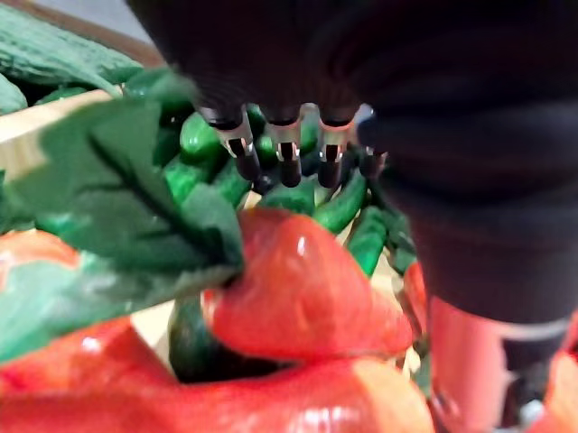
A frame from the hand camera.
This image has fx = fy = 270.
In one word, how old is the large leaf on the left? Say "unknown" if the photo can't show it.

Unknown

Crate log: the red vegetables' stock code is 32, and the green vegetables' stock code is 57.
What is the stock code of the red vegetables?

Stock code 32

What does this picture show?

A black robotic hand reaches over a pile of shiny red and green vegetables, with large green leaves on the left.

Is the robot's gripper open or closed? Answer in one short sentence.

The gripper looks open, with nothing held between its fingers and thumb.

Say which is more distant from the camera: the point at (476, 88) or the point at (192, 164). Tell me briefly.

the point at (192, 164)

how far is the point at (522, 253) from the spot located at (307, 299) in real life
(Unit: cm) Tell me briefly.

Just about 8.5 centimetres.

